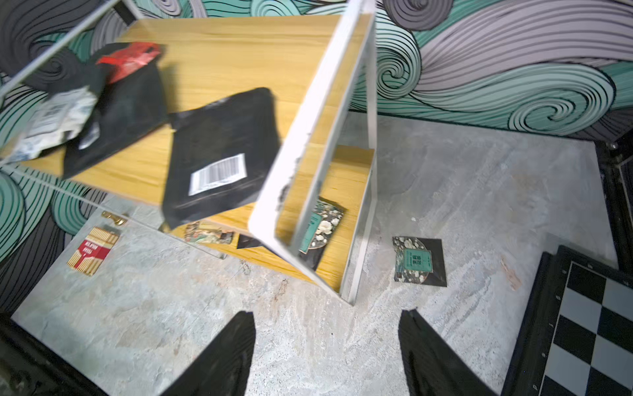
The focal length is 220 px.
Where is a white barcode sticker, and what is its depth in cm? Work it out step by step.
Pixel: (221, 174)
Endpoints: (190, 183), (245, 165)
Size in the image = √((245 − 190)² + (183 − 165)²) = 58 px
True size ≈ 3.6 cm
Depth = focal length × true size ÷ size in the image = 220 × 3.6 ÷ 58 = 13.7 cm
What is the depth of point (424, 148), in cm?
49.8
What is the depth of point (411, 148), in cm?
50.3
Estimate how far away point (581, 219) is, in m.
0.380
